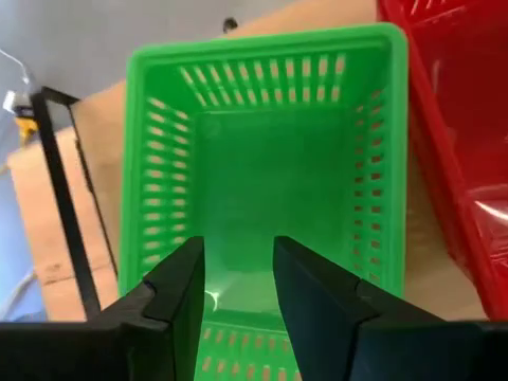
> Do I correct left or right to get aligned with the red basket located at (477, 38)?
right
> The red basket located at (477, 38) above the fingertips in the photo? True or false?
true
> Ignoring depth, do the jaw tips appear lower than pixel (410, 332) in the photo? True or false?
false
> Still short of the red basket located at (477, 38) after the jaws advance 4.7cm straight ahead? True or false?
true
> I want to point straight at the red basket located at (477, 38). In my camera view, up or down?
up
